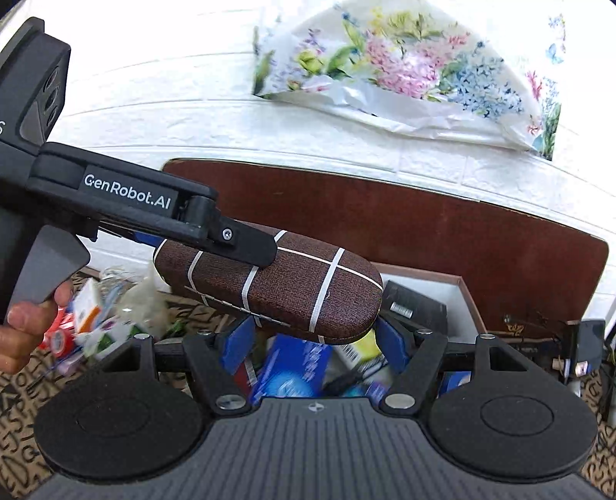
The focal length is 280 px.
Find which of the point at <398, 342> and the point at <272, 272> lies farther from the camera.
point at <272, 272>
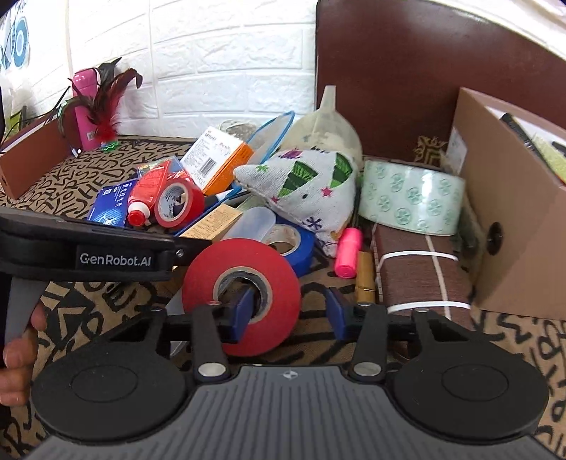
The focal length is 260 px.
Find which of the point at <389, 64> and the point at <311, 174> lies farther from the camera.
point at <389, 64>
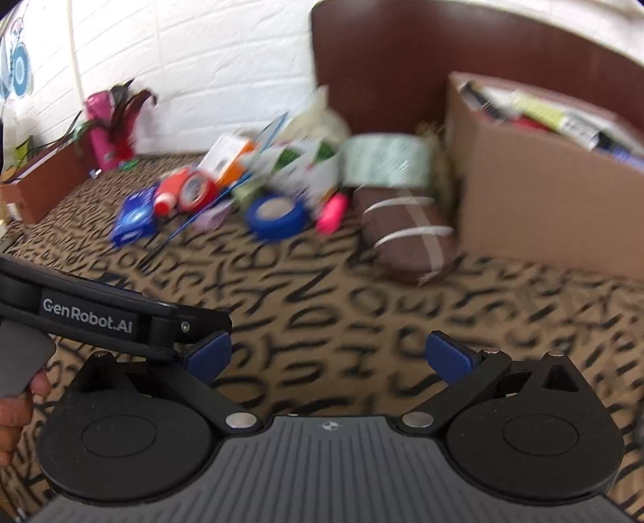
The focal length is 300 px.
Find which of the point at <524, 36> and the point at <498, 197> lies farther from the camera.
point at <524, 36>
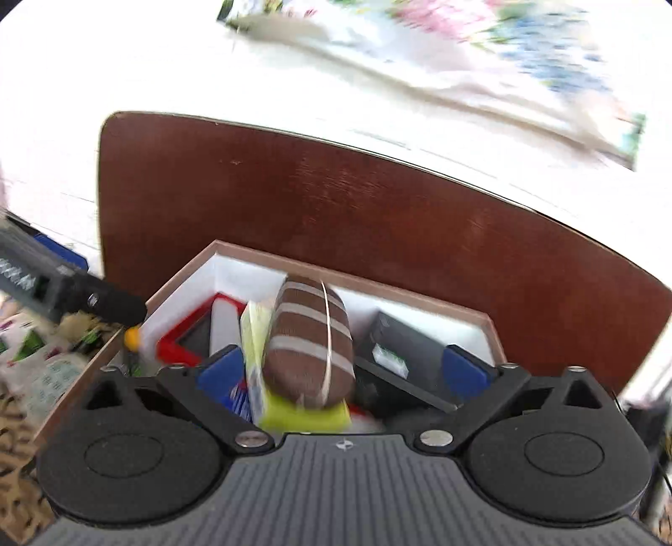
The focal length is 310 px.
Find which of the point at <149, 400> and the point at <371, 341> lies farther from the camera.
point at <371, 341>
